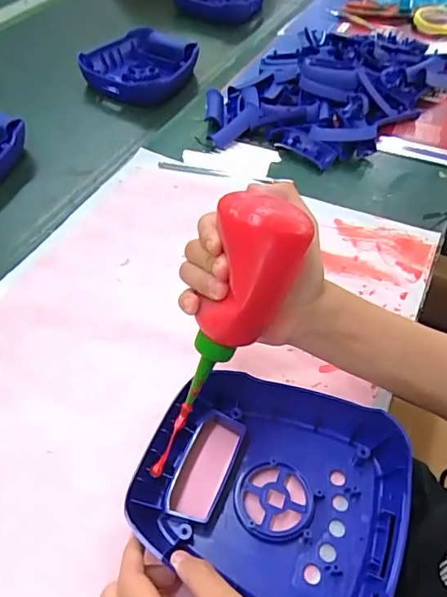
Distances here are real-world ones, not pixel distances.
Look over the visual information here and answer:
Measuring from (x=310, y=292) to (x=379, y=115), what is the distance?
449mm

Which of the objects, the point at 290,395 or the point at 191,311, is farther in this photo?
the point at 290,395

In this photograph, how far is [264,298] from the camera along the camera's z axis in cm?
29.9

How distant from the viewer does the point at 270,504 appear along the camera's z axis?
1.106 ft

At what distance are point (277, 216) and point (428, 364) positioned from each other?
16.7 cm

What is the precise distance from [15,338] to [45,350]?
0.035 metres

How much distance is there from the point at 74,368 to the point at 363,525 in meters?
0.269

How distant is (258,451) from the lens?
373 millimetres

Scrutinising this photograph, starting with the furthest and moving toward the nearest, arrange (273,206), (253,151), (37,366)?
(253,151) > (37,366) > (273,206)

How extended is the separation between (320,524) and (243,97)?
0.566 metres

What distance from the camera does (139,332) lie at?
453 millimetres

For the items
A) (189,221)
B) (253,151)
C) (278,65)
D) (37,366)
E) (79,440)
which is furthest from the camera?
(278,65)

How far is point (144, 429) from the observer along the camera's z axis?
382 mm

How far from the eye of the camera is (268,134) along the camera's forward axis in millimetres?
653

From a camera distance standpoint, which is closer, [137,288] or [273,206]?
[273,206]

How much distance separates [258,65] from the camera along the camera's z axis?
761 mm

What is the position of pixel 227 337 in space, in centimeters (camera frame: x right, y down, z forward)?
(0.3, 2.6, 31.2)

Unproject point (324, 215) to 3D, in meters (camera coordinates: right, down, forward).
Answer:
(0.118, -0.096, 0.563)

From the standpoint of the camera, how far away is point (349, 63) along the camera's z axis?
694 millimetres

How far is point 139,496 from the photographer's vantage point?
323 millimetres

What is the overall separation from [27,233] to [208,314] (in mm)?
343

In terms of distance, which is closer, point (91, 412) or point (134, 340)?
point (91, 412)

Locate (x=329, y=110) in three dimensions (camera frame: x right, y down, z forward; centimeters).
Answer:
(14.5, -25.7, 66.4)
